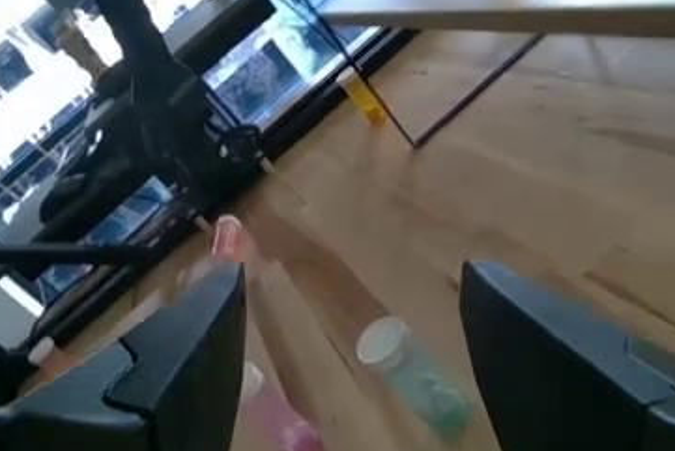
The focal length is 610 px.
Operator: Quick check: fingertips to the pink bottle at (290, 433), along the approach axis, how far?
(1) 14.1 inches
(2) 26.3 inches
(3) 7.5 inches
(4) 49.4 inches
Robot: 3
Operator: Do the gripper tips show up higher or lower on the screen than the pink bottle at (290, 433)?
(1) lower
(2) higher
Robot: 2
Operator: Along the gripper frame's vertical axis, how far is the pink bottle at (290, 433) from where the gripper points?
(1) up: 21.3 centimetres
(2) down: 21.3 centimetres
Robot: 2
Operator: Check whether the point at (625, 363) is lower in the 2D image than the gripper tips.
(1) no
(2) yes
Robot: 2
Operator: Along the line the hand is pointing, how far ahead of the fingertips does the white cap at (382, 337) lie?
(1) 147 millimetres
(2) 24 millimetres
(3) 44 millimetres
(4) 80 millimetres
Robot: 1
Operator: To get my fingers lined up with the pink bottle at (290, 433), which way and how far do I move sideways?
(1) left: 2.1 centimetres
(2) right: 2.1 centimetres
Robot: 1
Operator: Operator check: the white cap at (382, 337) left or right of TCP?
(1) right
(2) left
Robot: 1
